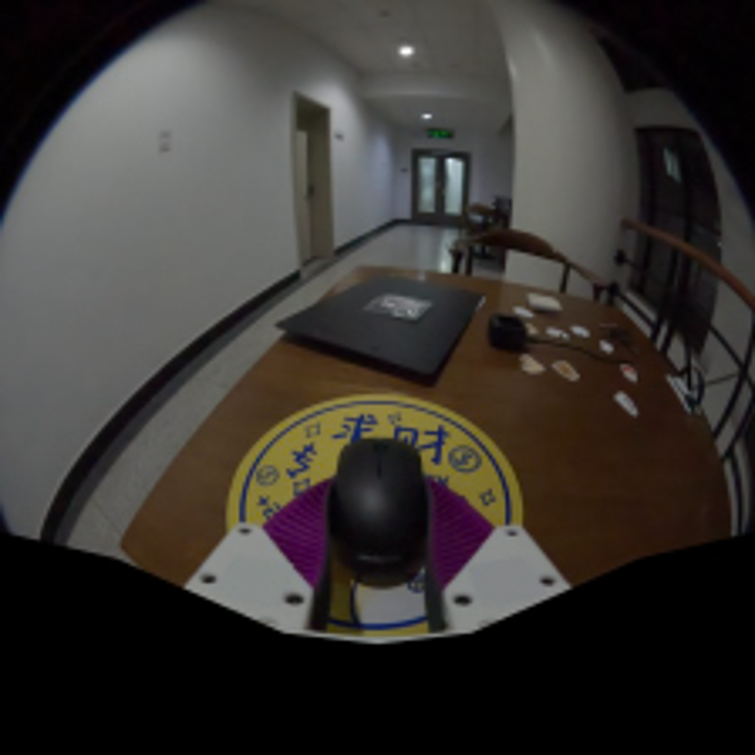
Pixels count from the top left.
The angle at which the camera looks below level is 36°.
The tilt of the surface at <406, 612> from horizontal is 2°.
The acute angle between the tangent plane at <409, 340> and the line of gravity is 88°.
